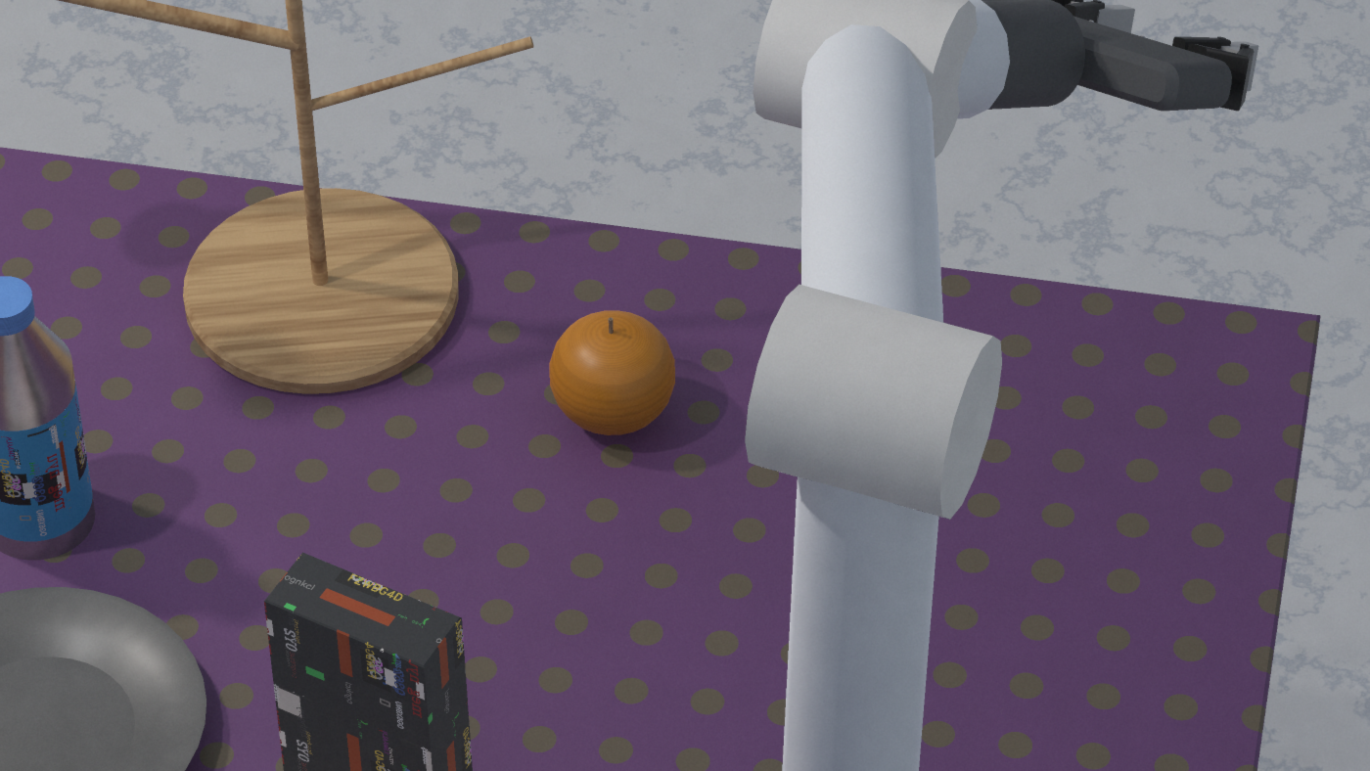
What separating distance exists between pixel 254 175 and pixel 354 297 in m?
1.021

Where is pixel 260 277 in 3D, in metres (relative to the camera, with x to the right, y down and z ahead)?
(-0.236, -0.060, 2.650)

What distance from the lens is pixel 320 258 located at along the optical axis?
263.0cm

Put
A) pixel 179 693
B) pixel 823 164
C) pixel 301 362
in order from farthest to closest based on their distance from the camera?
pixel 301 362
pixel 179 693
pixel 823 164

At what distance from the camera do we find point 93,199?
2715mm

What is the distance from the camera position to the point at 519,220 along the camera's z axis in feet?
8.854

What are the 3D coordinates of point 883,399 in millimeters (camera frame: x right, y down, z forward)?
(80, 6, 1927)

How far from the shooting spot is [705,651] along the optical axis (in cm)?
247.8

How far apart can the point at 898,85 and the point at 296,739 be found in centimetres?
45.5

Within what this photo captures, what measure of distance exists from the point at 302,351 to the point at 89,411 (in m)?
0.121

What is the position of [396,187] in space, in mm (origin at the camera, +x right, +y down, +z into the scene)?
(-220, -151, 3632)

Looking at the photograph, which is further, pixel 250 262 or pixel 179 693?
pixel 250 262

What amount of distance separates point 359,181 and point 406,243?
977 mm

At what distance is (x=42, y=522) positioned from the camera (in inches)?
98.67

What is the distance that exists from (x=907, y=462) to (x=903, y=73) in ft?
1.024

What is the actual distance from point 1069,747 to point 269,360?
0.500 meters

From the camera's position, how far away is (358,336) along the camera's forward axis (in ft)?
8.590

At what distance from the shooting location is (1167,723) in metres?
2.441

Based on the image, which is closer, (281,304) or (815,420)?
(815,420)

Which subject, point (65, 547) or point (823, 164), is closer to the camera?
point (823, 164)

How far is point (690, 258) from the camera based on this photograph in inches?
105.36

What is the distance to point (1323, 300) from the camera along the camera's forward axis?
3.537 m

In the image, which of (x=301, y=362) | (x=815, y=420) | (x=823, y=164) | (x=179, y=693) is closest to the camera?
(x=815, y=420)
